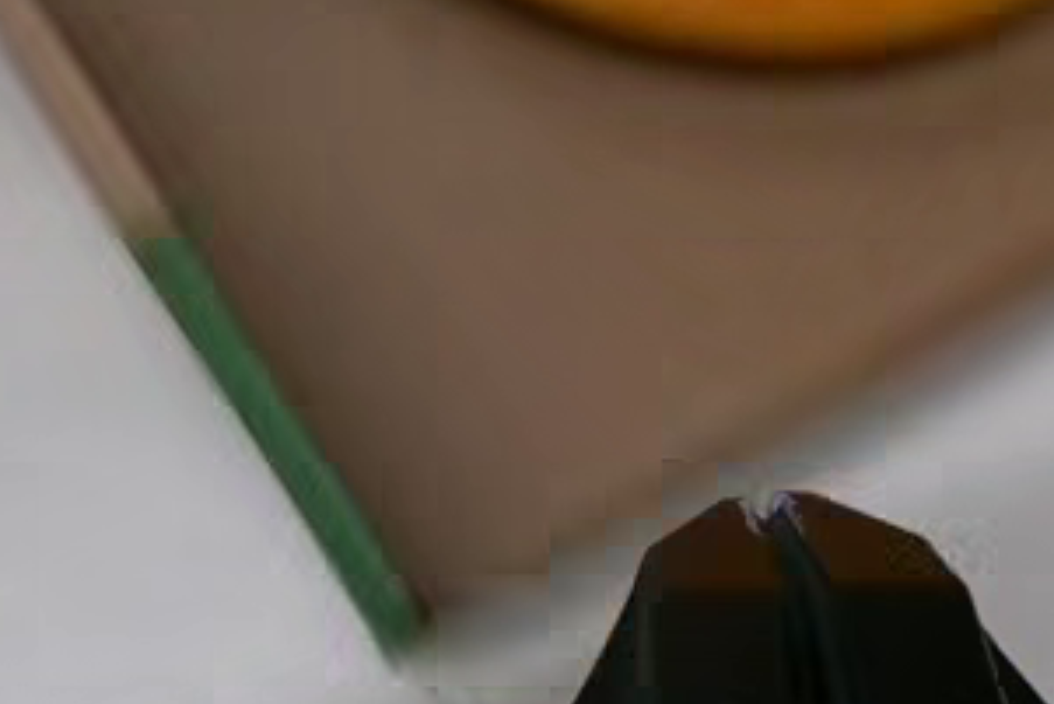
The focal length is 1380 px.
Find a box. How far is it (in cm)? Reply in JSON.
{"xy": [502, 257], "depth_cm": 19.3}
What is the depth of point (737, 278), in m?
0.20
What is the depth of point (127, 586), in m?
0.17
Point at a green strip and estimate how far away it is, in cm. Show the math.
Position in the image: (176, 267)
Edge pixels: (157, 240), (412, 642)
Size in pixels = sqrt((412 - 157)**2 + (642 - 240)**2) = 476 px
Real size ~ 5.7 cm
Distance from the camera = focal length * real size / size in pixels = 1380 * 5.7 / 476 = 16.5 cm
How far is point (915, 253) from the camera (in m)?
0.21
